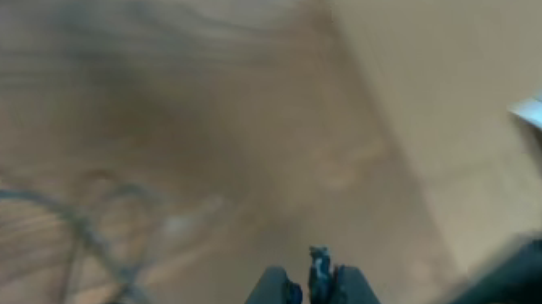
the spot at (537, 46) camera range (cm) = 76.7
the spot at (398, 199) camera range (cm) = 85.3
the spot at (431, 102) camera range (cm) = 88.2
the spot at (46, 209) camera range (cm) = 42.5
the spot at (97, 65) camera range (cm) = 51.5
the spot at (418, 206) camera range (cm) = 90.0
